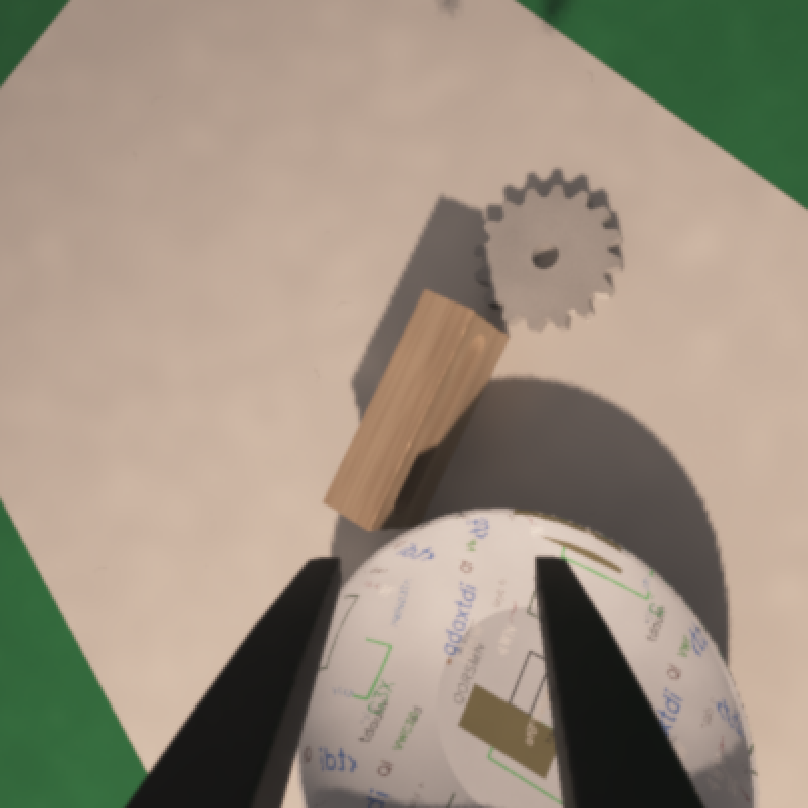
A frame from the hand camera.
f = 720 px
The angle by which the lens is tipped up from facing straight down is 26°.
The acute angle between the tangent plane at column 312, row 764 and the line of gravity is 7°.
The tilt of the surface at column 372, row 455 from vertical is 90°.
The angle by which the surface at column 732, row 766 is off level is 57°.
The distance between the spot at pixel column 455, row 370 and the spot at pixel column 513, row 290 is 4.6 cm.
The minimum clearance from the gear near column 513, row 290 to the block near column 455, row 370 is 0.4 cm.
